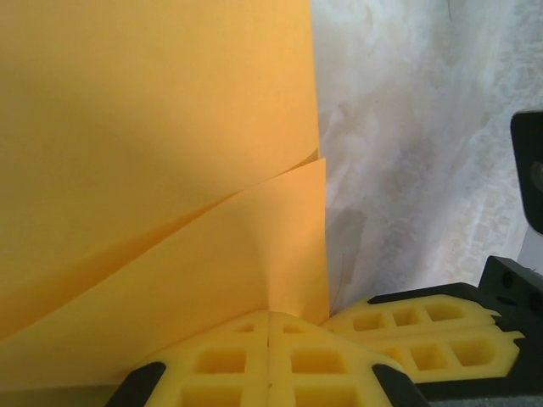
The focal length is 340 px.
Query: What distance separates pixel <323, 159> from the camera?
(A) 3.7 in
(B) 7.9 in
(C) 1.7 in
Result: A
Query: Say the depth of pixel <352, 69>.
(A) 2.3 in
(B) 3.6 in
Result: B
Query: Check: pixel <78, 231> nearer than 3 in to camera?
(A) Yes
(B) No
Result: A
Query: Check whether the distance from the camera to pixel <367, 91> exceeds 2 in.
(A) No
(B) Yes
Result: B
